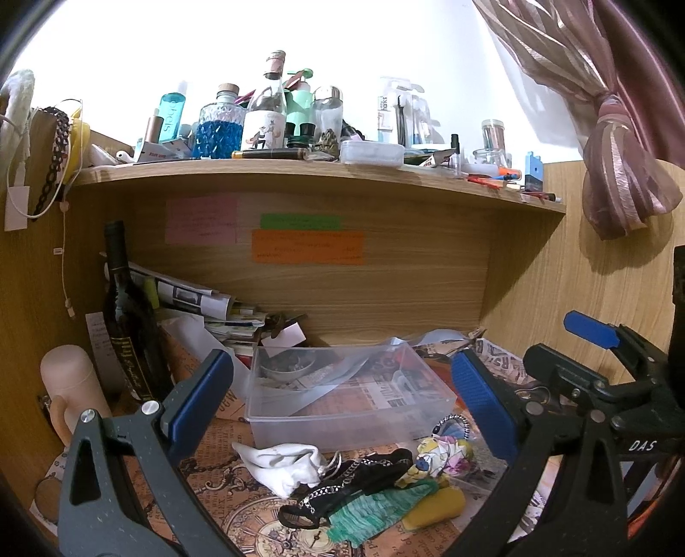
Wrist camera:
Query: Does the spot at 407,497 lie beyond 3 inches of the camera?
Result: Yes
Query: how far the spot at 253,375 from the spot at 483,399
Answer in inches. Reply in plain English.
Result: The distance of the spot at 253,375 from the spot at 483,399 is about 12 inches.
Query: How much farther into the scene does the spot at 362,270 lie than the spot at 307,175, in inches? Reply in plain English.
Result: Along the optical axis, the spot at 362,270 is offset behind the spot at 307,175 by 10 inches.
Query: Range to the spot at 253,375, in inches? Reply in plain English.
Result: Seen from the camera, the spot at 253,375 lies at a depth of 12 inches.
